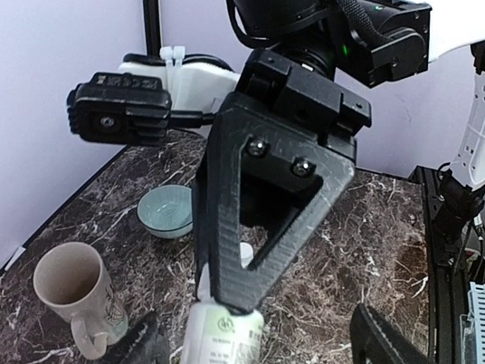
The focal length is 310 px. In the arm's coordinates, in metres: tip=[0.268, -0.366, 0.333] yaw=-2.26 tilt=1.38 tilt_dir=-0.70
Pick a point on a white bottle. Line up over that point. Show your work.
White bottle: pixel (222, 343)
Where the gripper would land: (260, 337)
Offset right in the picture ≈ -0.013 m
Offset up in the picture ≈ -0.003 m
Picture right, in the arm's axes = (cos(yaw), sin(yaw)) = (cos(-2.26), sin(-2.26)) = (-0.636, -0.772)
Picture up, in the arm's axes = (-sin(yaw), cos(yaw)) = (0.772, -0.636)
Move = offset right × picture right + offset up × picture up = -0.013 × (-0.636, -0.772) + (-0.003) × (0.772, -0.636) = (0.006, 0.012) m
Goal = tip + move = (0.268, -0.366) + (0.006, 0.012) = (0.274, -0.354) m
Length of the move = √(0.006² + 0.012²) = 0.013 m
Lined up before moving (within 0.02 m)? 0.013 < 0.02, so yes
